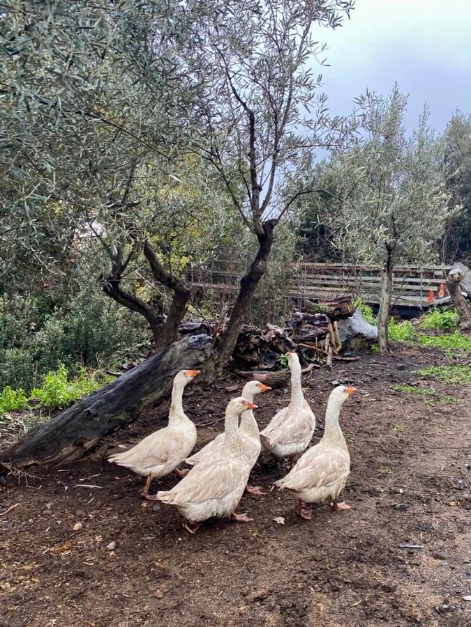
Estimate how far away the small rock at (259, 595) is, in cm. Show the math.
Edge pixels: (251, 594), (268, 594)
True size ≈ 10.6 cm
Size in pixels = 268 - 251 = 17 px
Focal length ≈ 480 px
Distance = focal length * true size / size in pixels = 480 * 10.6 / 17 = 299.3 cm
